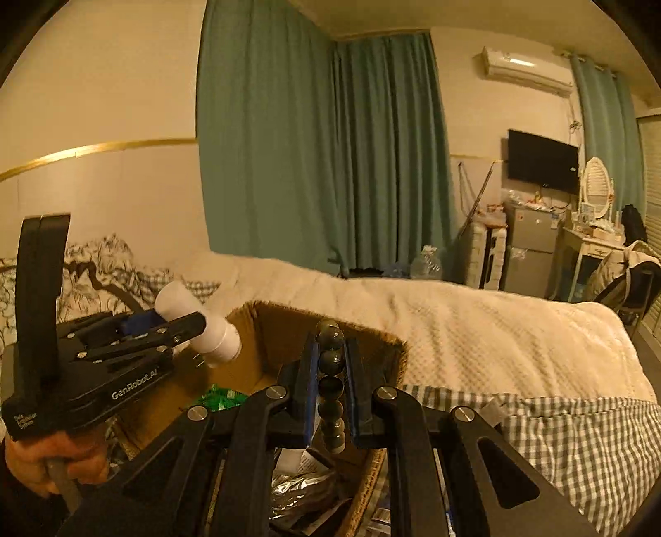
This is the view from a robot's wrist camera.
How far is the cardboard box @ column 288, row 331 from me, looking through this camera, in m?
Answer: 0.345 m.
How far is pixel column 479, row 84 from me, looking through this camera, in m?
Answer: 1.417 m.
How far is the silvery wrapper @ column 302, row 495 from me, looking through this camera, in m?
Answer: 0.192 m.
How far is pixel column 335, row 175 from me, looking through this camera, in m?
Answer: 2.108 m.
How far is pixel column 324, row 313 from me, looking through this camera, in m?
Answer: 0.514 m.
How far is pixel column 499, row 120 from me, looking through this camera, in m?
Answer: 1.471 m.
